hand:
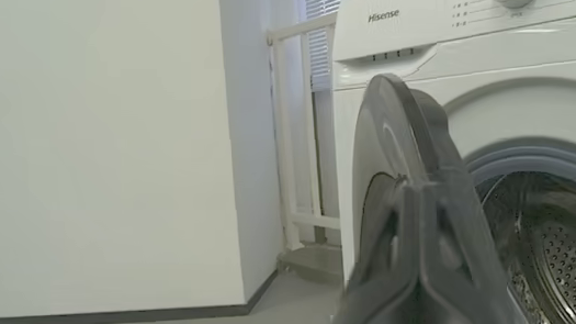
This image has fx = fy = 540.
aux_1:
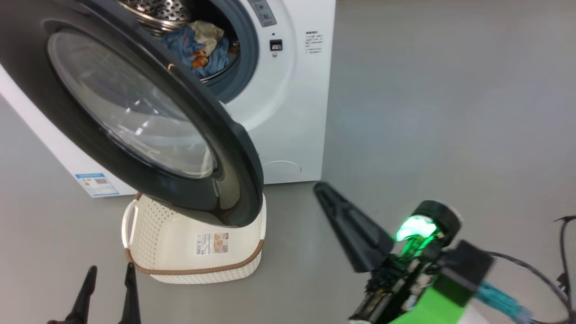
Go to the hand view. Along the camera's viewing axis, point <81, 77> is 5.5 feet out.
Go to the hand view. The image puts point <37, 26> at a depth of 5.4 feet.
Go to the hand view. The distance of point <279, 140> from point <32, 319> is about 2.9 feet.
